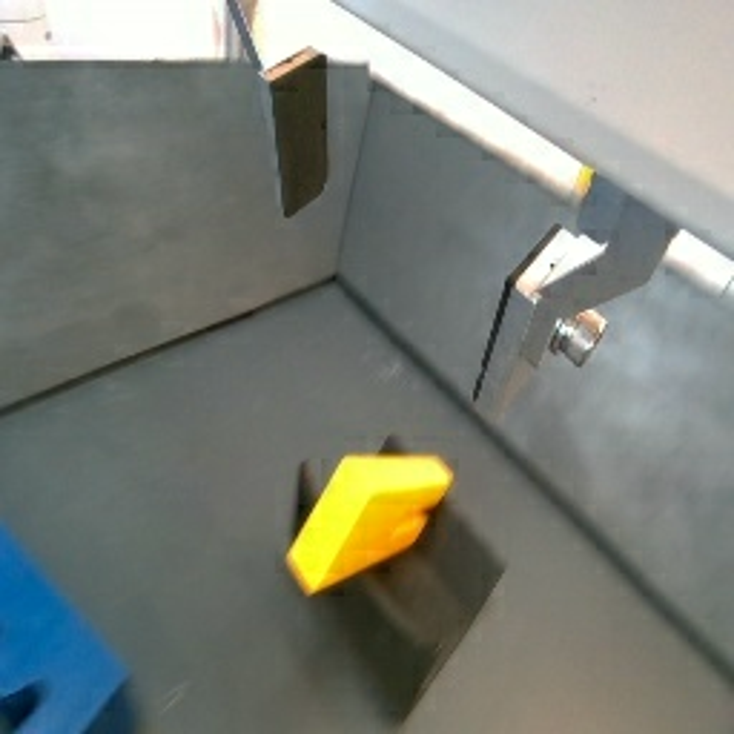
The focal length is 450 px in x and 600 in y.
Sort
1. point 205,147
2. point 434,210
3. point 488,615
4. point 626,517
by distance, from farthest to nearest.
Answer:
point 434,210, point 205,147, point 626,517, point 488,615

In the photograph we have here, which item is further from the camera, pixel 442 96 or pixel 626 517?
pixel 442 96

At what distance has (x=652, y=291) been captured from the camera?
0.43m

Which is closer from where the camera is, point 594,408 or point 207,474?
point 207,474

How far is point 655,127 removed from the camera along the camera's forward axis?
60 millimetres

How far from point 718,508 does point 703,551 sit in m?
0.03

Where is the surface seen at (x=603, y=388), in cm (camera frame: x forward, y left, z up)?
(42.7, -23.4, -1.3)

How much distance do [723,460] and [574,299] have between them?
39.6cm

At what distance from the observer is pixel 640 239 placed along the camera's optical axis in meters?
0.08

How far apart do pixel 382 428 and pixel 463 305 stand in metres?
0.15

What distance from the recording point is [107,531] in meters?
0.32

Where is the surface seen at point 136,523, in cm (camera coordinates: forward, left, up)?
(33.0, 16.4, -8.5)

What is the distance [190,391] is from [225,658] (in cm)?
19.4

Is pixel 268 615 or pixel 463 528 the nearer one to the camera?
pixel 268 615

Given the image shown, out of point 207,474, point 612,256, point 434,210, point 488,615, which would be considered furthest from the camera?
point 434,210

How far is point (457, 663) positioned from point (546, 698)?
6.5 centimetres

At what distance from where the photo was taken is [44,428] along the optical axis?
36.2cm

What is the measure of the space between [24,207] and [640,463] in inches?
22.04

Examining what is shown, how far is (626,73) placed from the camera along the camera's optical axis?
61 millimetres

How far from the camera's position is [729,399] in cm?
38.8

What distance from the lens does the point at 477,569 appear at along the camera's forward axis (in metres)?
0.33

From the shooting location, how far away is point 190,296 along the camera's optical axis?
45.5 cm

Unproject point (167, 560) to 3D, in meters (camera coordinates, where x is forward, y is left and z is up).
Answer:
(0.318, 0.136, -0.102)
